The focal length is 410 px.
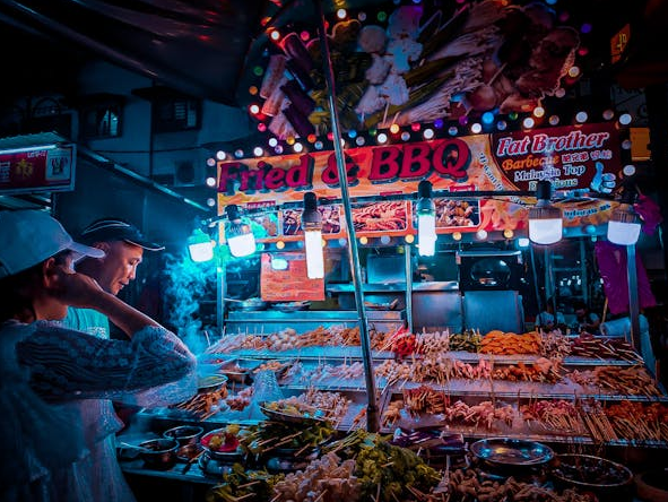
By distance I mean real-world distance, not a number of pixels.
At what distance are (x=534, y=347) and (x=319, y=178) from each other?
4.78 metres

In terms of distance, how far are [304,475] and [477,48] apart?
7419 millimetres

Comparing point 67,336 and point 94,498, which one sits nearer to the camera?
point 67,336

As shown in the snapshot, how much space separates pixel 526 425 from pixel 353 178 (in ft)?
16.6

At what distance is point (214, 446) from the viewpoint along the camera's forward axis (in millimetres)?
3910

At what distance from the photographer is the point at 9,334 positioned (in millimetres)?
1928

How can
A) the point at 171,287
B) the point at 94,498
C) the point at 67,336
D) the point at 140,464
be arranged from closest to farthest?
the point at 67,336 → the point at 94,498 → the point at 140,464 → the point at 171,287

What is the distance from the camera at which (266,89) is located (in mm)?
8753

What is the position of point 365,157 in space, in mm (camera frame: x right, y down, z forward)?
(599, -1762, 7765)

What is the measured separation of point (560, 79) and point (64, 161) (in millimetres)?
9783

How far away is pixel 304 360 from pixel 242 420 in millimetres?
1640

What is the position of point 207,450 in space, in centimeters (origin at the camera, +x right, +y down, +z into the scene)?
(-122, 192, 396)

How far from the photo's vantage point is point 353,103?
8.04m

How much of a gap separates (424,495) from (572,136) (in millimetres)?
6116

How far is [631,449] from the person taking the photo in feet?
12.3

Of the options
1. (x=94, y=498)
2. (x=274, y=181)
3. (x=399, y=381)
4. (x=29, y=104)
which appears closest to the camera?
(x=94, y=498)

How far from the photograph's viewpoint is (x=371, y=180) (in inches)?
303

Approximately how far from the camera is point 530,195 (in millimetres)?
4887

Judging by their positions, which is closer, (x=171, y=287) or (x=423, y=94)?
(x=423, y=94)

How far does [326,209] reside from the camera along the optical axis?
7879 mm

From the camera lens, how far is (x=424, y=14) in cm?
762

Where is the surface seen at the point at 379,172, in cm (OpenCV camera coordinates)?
(84, -146, 766)

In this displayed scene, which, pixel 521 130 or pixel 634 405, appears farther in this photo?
pixel 521 130
